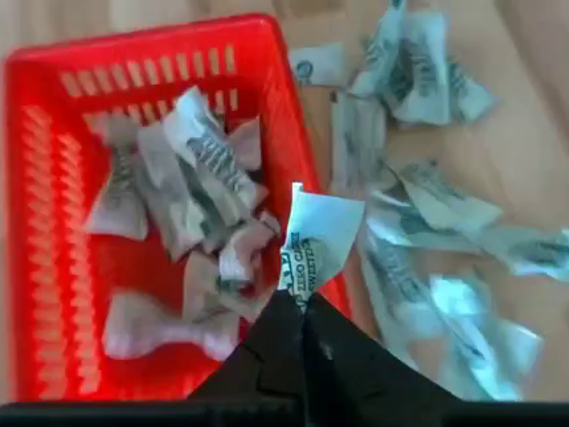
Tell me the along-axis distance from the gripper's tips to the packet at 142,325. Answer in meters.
0.069 m

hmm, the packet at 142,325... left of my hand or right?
left

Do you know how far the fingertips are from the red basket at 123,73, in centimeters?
14.2 cm

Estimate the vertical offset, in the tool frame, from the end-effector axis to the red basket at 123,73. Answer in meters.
up: 0.061 m

